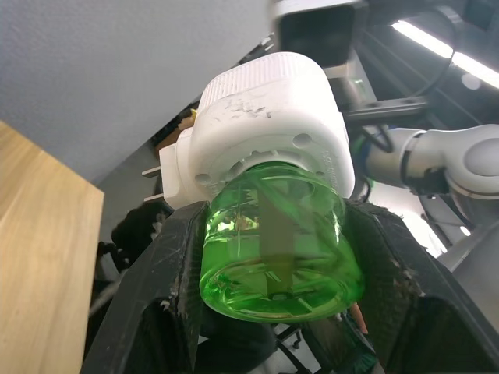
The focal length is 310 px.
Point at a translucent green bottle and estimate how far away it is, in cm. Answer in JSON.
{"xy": [279, 264], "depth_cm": 7.2}
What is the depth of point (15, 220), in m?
0.30
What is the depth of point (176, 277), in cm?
6.3
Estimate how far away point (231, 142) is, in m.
0.09
